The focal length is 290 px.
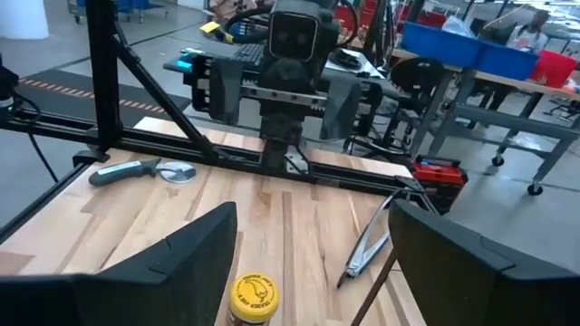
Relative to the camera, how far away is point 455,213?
2.345 meters

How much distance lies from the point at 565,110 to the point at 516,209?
1422mm

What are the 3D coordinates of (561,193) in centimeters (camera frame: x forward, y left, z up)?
(311.9, -290.9, -30.8)

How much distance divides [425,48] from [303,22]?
2551 millimetres

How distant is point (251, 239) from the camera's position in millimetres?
503

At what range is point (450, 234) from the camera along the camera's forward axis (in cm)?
7.7

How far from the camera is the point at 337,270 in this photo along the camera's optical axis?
0.485 metres

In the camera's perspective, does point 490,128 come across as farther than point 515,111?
Yes

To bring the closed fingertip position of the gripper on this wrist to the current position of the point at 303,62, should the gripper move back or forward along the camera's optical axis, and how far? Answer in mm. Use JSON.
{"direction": "forward", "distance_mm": 189}

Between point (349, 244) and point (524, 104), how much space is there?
3.572 meters

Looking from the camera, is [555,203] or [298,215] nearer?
[298,215]

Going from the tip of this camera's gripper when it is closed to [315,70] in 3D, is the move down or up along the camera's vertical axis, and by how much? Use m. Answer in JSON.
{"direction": "up", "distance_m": 0.115}

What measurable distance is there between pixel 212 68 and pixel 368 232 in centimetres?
41.6

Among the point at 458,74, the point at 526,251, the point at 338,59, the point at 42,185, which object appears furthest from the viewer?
the point at 458,74

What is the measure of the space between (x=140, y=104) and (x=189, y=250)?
9.528 feet

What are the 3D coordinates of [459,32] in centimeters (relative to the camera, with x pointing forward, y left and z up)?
(239.6, -139.5, 108.2)

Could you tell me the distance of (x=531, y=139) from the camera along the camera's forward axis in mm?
3226

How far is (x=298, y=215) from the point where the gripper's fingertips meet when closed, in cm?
48.4

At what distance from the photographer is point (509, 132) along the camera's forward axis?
3181 mm

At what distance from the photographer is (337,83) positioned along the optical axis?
276mm

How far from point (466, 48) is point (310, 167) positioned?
2.382 m

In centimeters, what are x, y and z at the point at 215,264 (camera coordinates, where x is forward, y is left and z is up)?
(8.2, 2.0, -2.8)

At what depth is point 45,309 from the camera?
0.119ft

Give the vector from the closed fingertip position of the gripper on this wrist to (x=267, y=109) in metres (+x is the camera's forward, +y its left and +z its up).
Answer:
(0.220, 0.033, 0.080)

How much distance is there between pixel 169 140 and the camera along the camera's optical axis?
69.5 centimetres

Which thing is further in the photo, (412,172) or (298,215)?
(412,172)

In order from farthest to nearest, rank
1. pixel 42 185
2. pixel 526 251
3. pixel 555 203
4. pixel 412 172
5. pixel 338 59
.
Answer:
pixel 555 203 > pixel 526 251 > pixel 412 172 > pixel 338 59 > pixel 42 185
